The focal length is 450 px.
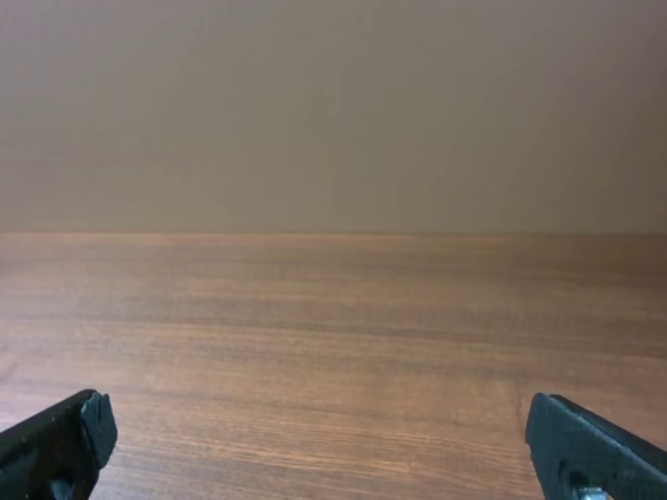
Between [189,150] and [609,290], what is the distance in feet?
1.758

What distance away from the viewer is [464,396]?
347 millimetres

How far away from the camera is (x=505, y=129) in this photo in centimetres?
54.6

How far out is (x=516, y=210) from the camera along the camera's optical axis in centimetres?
58.7

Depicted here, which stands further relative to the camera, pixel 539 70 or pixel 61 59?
pixel 61 59

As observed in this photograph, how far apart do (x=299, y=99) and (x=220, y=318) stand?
28.9cm

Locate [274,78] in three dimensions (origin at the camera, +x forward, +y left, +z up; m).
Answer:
(0.558, 0.074, 0.214)

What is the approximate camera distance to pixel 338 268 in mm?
545

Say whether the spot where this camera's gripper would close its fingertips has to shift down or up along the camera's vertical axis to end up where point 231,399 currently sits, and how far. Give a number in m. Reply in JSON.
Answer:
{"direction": "down", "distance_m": 0.085}

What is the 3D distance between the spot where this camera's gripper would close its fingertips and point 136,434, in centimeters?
29.5

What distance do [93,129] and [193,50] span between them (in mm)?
196

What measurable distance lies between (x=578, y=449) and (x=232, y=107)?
0.576 meters

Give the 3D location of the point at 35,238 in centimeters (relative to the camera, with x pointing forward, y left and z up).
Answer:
(69.9, 47.4, 1.9)

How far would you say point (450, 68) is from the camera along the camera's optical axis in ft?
1.720

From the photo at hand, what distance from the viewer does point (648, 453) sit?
68mm

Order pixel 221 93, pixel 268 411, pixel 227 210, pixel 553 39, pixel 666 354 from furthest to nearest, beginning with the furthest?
pixel 227 210 > pixel 221 93 > pixel 553 39 > pixel 666 354 > pixel 268 411

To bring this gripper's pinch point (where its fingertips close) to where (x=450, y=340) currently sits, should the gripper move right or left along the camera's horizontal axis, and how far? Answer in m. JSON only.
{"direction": "right", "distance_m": 0.108}

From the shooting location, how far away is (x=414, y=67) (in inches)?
20.82

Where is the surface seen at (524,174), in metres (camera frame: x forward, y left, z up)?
(0.565, -0.237, 0.094)

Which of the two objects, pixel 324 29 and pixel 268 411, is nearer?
pixel 268 411

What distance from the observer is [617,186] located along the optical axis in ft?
1.822

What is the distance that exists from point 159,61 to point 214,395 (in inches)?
17.09

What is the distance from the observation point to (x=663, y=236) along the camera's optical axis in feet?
1.864

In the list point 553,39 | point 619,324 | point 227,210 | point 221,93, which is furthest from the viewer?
point 227,210

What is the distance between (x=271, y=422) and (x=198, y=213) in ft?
1.330

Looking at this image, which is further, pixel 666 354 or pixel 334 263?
pixel 334 263

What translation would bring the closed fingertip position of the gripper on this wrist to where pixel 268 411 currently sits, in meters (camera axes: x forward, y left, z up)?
(0.249, 0.047, -0.090)
